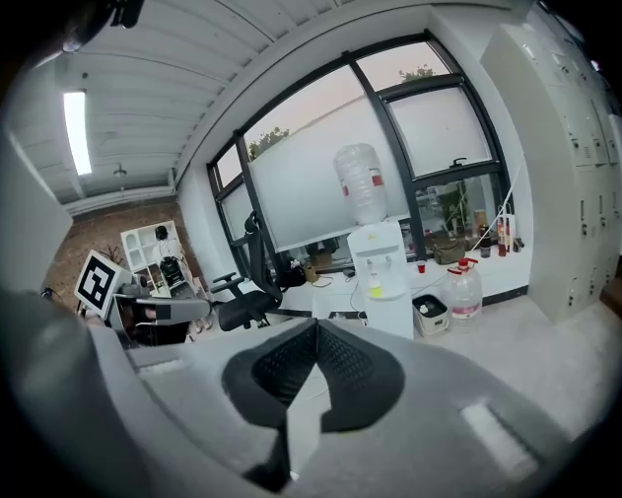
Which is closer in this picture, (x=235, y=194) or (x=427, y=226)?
(x=427, y=226)

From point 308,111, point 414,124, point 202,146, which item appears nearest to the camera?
point 414,124

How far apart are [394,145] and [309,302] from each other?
5.569 ft

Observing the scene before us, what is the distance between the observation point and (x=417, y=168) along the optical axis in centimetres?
101.3

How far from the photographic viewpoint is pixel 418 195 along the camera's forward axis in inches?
43.12

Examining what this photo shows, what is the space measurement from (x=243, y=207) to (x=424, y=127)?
2.372 meters

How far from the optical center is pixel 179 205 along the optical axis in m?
2.584

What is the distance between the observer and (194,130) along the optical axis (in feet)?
5.024

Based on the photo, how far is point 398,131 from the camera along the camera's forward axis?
96.7cm

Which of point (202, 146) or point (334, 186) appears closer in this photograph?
point (334, 186)

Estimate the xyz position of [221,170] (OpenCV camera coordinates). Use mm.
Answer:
(-1562, -1364, 2183)

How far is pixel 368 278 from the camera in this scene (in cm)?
89.0

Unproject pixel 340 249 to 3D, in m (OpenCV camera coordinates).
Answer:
(0.348, 0.012, 1.726)

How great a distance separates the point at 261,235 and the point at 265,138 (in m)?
1.424

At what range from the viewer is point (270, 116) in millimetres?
1498

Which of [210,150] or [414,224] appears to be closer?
[414,224]

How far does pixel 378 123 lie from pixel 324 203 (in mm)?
937

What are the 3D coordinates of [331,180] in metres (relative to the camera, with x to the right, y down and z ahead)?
(0.207, -0.687, 1.412)

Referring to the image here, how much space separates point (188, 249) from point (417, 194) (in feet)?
12.811

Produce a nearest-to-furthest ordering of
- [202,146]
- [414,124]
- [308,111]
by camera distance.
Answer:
1. [414,124]
2. [308,111]
3. [202,146]

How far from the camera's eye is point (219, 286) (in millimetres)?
915

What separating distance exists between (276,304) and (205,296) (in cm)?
193.1

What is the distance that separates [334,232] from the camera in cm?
157.1
